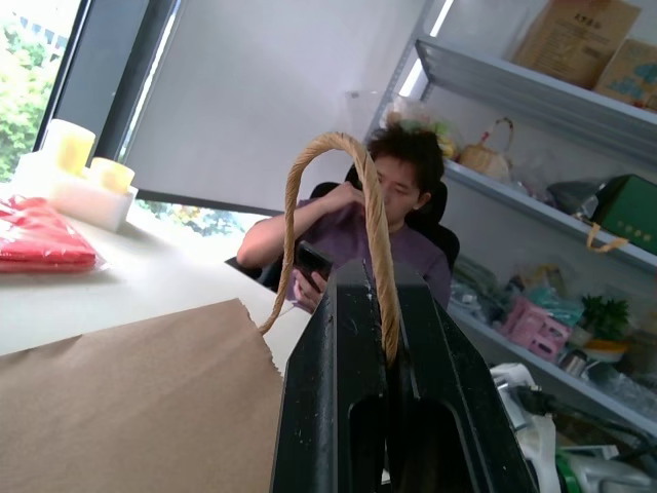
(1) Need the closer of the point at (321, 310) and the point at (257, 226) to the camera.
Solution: the point at (321, 310)
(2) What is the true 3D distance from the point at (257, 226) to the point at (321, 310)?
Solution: 1014 millimeters
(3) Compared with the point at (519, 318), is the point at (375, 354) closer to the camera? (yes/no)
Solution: yes
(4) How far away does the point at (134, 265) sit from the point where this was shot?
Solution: 557 millimeters
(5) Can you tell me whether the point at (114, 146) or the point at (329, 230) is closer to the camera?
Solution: the point at (114, 146)
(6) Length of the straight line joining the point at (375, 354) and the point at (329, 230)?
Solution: 1014 millimeters
